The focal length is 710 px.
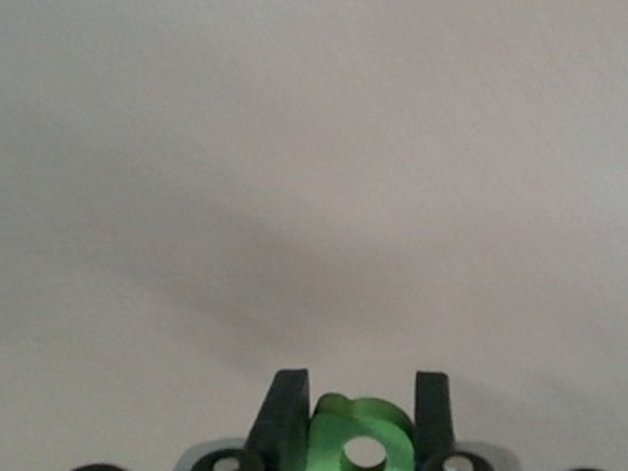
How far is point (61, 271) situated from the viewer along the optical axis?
9.51 inches

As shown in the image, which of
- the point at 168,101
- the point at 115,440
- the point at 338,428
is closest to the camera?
the point at 338,428

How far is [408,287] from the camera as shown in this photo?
8.84 inches

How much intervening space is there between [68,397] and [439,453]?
0.161 m

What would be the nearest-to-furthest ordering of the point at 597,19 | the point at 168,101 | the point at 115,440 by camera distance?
the point at 597,19 → the point at 168,101 → the point at 115,440

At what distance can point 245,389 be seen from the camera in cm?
24.0

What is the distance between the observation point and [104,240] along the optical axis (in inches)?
9.34

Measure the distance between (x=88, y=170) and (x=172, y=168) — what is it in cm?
2.7

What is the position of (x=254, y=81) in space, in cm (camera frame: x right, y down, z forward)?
(-1.8, -4.8, 21.9)

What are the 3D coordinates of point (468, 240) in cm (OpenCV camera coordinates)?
(4.8, 0.1, 21.8)

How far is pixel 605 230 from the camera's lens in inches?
8.30

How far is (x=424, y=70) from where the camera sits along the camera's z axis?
21.0 centimetres

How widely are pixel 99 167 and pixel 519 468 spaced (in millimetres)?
166

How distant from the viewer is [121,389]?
24.7 centimetres

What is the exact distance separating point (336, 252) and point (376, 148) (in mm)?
35

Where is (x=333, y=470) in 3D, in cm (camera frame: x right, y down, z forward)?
(0.5, 4.9, 15.4)

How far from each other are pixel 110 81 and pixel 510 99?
0.124m

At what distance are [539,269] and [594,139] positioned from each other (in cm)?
4.4

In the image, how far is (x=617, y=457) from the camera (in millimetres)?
224

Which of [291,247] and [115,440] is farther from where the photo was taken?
[115,440]

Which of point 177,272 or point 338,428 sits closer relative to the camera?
point 338,428

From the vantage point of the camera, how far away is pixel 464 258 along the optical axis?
0.220 meters
